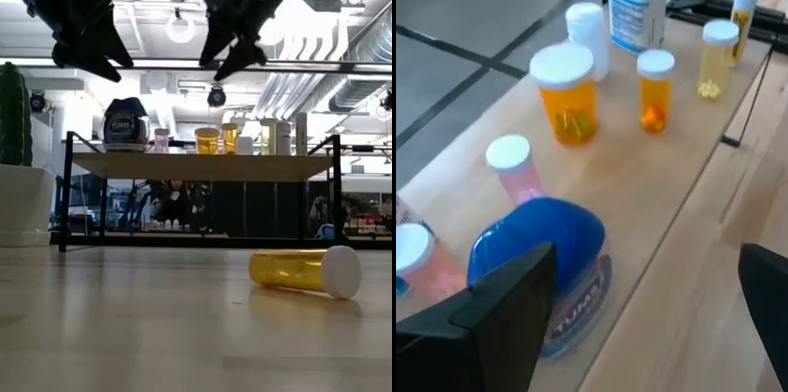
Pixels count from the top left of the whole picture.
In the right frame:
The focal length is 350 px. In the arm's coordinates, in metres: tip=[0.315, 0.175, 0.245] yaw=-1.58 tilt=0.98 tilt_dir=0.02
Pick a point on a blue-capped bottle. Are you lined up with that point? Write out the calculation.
Blue-capped bottle: pixel (558, 226)
Where the gripper would land if it went straight down: (651, 389)
Offset right in the picture: about -0.037 m
Offset up in the picture: about 0.026 m
Picture right, in the arm's axes = (cos(yaw), sin(yaw)) = (cos(-1.58), sin(-1.58)) = (-0.009, -1.000)
Picture up, in the arm's axes = (-sin(yaw), cos(yaw)) = (1.000, -0.009)
Move = offset right * picture right + offset up * picture up = -0.037 * (-0.009, -1.000) + 0.026 * (1.000, -0.009) = (0.026, 0.037) m
Target = tip + move = (0.315, 0.175) + (0.026, 0.037) = (0.341, 0.212) m
Distance to move = sqrt(0.026^2 + 0.037^2) = 0.045 m
Lined up (within 0.02 m)? 0.045 >= 0.02, so no
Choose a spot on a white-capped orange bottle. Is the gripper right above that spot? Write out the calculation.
White-capped orange bottle: pixel (567, 93)
Where the gripper would land if it went straight down: (651, 389)
Offset right in the picture: about -0.052 m
Offset up in the picture: about 0.161 m
Picture right, in the arm's axes = (cos(yaw), sin(yaw)) = (cos(-1.58), sin(-1.58)) = (-0.009, -1.000)
Picture up, in the arm's axes = (-sin(yaw), cos(yaw)) = (1.000, -0.009)
Move = offset right * picture right + offset up * picture up = -0.052 * (-0.009, -1.000) + 0.161 * (1.000, -0.009) = (0.161, 0.051) m
Target = tip + move = (0.315, 0.175) + (0.161, 0.051) = (0.476, 0.226) m
Distance to move = sqrt(0.161^2 + 0.051^2) = 0.169 m
Lined up (within 0.02 m)? 0.169 >= 0.02, so no
